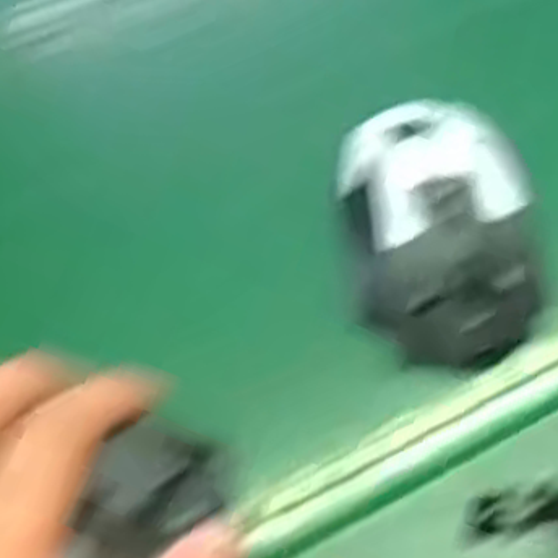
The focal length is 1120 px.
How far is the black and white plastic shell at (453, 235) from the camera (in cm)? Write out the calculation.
Endpoints: (439, 100), (439, 368)
True span ~ 10.5 cm
Apparent span = 368 - 100 = 268 px
Depth = focal length * true span / apparent span = 1120 * 10.5 / 268 = 43.9 cm
